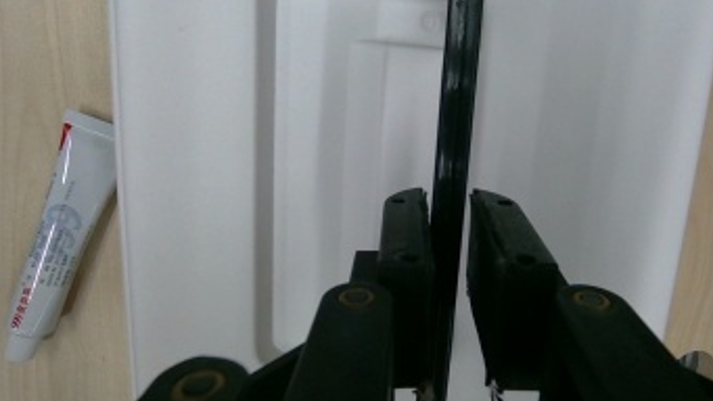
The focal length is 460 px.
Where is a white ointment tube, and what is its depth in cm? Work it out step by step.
Location: (82, 182)
Edges: (31, 357), (98, 122)
Span in pixels = √((98 - 31)² + (357 - 122)²) = 244 px
Physical span ≈ 13.1 cm
Distance = focal length · physical span / span in pixels = 460 · 13.1 / 244 = 24.7 cm
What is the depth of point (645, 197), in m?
0.154
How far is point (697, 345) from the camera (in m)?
0.362
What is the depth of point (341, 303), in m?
0.071
